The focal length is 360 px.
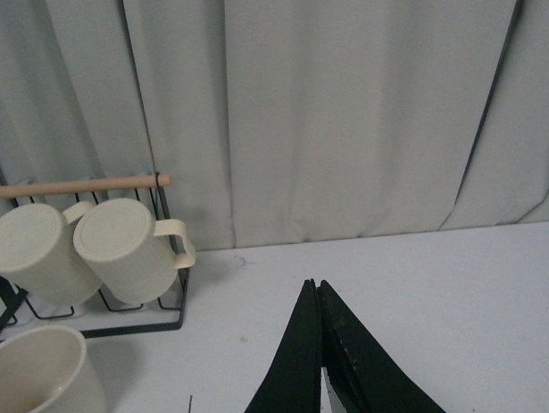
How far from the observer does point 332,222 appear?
554mm

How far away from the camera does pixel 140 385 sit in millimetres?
376

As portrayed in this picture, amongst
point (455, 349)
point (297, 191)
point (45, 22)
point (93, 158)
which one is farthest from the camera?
point (297, 191)

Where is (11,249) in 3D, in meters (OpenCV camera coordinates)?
(-0.249, 0.041, 0.332)

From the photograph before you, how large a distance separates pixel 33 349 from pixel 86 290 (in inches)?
2.94

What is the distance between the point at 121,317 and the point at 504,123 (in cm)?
55.5

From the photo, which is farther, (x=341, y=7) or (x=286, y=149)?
(x=286, y=149)

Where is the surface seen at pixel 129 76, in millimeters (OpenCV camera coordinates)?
(-156, -140, 380)

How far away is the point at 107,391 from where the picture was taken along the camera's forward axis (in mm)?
370

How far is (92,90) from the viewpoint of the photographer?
0.385 metres

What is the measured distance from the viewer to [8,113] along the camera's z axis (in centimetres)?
38.1

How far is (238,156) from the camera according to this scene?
1.488 feet

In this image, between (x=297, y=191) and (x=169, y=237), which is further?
(x=297, y=191)

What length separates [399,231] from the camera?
585 mm

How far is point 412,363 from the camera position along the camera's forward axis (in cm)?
39.3

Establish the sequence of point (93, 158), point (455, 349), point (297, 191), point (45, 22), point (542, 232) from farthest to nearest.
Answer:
point (542, 232), point (297, 191), point (93, 158), point (455, 349), point (45, 22)

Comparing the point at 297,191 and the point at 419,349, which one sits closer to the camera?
the point at 419,349

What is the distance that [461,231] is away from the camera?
60.7 cm

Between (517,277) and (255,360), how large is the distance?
1.281 ft

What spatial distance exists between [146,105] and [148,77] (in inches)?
1.27

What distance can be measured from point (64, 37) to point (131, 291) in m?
0.268

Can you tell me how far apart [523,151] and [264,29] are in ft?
1.283

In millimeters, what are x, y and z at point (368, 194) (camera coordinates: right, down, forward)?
(137, -18, 521)
